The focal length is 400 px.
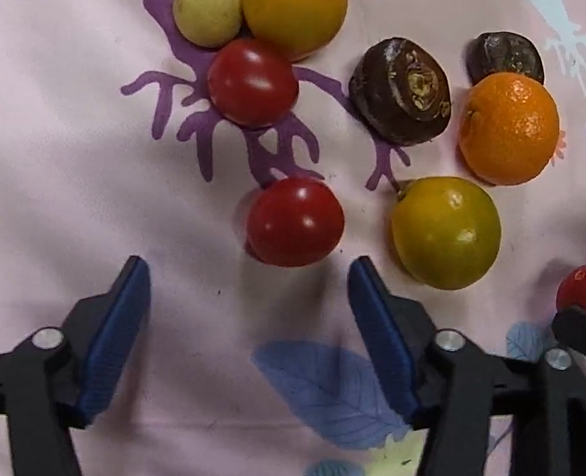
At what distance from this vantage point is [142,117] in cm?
13.2

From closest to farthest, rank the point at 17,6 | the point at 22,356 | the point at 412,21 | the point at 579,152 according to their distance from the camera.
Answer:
the point at 22,356, the point at 17,6, the point at 412,21, the point at 579,152

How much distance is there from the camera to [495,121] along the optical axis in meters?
0.135

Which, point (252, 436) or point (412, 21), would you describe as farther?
point (412, 21)

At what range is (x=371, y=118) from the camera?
0.461 feet

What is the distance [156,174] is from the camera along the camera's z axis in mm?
132

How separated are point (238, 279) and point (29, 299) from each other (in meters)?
0.076

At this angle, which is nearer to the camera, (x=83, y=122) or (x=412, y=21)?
(x=83, y=122)

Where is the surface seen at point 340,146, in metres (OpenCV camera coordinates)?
(0.018, -0.035, 0.149)

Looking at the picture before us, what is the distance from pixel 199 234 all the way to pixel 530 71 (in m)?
0.171

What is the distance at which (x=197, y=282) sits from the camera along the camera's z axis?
134mm

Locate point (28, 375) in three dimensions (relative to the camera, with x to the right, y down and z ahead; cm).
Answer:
(-5.0, 3.0, 6.2)

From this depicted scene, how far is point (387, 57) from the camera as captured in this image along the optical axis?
0.440 feet

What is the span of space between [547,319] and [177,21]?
217 mm

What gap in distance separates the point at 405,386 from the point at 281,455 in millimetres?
79

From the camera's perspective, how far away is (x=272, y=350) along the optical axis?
138 millimetres

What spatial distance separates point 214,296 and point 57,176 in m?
0.071

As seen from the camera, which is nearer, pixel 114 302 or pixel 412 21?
pixel 114 302

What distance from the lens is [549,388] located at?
0.218ft

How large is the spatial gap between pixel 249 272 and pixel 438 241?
0.065 meters

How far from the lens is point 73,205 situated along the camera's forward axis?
12.4 cm

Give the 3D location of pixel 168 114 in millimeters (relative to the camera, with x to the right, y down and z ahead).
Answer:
(-45, -44, 134)

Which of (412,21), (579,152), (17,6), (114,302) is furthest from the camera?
(579,152)
